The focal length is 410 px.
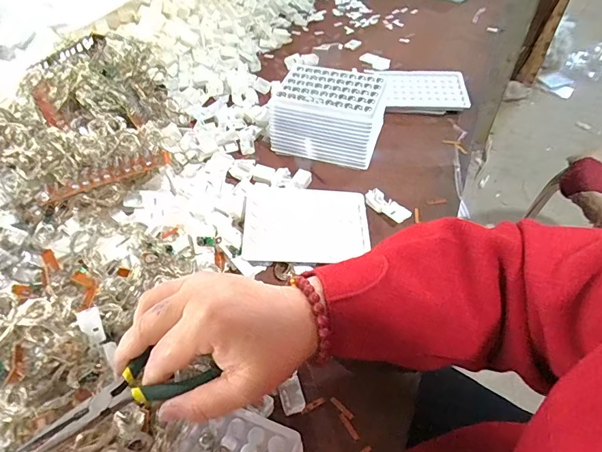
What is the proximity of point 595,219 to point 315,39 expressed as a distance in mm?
667

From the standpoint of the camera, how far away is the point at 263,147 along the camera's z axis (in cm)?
55.1

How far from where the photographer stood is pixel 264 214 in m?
0.44

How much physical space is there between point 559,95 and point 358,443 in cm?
254.8

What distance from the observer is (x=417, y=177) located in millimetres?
505

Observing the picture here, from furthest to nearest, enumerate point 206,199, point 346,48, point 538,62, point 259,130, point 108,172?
point 538,62 → point 346,48 → point 259,130 → point 206,199 → point 108,172

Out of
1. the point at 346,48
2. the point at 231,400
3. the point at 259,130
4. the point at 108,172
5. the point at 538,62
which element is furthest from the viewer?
the point at 538,62

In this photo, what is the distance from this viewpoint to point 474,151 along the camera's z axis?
1641 millimetres

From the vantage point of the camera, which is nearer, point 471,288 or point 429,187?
point 471,288

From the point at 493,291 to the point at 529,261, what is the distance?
3.5 cm

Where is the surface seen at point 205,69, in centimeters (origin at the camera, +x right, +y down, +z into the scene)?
(-14.9, -24.4, 64.3)

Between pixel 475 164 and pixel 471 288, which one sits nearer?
pixel 471 288

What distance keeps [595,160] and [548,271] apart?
82.6cm

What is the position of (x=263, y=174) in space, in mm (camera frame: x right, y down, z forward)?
(-45, -62, 499)

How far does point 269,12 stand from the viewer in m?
0.78

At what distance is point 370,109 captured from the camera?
0.47 m

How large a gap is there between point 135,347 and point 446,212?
1.175ft

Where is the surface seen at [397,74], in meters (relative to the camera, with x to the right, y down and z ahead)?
(0.149, -0.234, 0.635)

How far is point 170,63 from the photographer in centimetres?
65.9

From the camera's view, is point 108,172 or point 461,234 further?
point 108,172

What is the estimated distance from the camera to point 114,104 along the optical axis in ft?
1.44

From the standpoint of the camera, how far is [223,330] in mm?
240

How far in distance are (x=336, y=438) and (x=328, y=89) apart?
378mm
